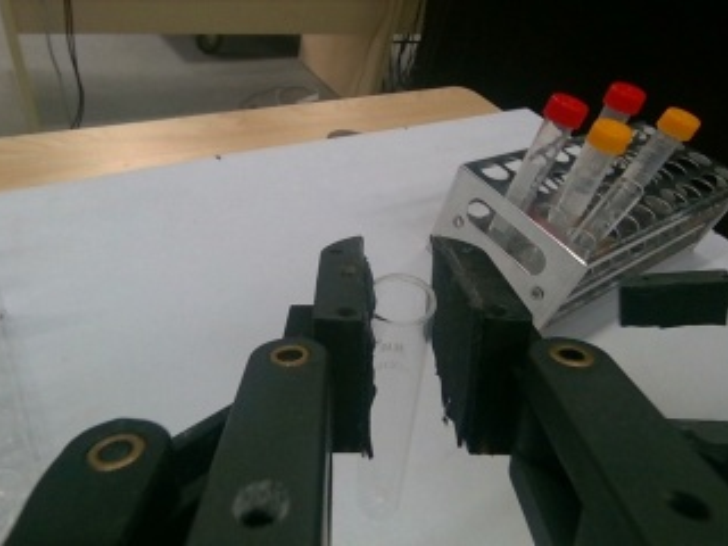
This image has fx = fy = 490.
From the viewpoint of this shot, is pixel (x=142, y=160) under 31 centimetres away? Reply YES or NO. NO.
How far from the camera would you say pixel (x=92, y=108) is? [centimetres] 157.4 centimetres.
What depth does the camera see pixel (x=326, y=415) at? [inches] 2.4 inches.
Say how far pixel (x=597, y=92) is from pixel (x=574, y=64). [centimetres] 9.0 centimetres.
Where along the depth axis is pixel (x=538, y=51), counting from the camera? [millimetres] 1236 millimetres.
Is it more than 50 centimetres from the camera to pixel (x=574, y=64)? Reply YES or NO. YES.
